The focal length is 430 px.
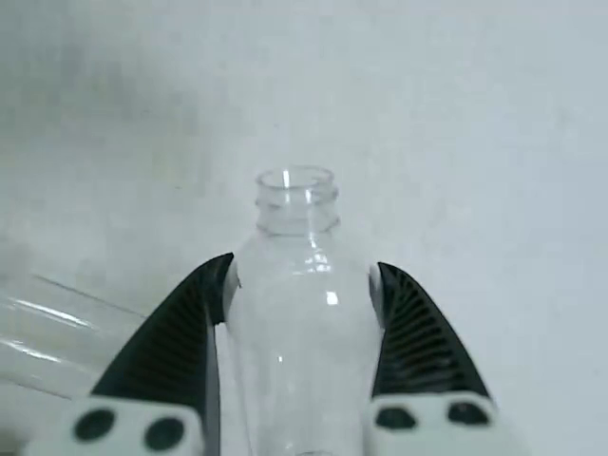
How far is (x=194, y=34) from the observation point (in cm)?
19.5

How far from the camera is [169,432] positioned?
7.3 centimetres

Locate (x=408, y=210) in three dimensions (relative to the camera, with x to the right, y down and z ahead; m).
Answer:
(0.050, -0.009, 0.227)

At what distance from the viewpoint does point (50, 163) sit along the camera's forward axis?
0.632ft

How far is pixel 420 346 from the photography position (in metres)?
0.10

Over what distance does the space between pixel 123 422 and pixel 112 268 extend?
14.7cm

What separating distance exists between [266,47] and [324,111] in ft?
0.13

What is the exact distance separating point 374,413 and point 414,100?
0.18m

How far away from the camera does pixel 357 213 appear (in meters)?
0.22

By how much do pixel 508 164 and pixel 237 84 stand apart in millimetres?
148

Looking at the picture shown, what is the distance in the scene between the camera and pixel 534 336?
25.5 centimetres

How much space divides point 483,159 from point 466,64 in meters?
0.05

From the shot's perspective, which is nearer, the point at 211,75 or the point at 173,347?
the point at 173,347

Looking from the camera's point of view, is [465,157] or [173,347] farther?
[465,157]

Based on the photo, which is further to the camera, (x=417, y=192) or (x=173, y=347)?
(x=417, y=192)

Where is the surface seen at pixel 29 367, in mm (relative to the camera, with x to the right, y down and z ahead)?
(-137, 67, 206)

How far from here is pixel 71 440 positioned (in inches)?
2.76

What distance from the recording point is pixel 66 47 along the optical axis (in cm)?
18.6

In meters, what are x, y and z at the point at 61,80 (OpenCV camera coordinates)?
(-0.111, -0.065, 0.188)

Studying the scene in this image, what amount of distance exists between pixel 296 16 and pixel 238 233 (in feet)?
0.35

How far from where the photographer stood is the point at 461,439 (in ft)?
0.24
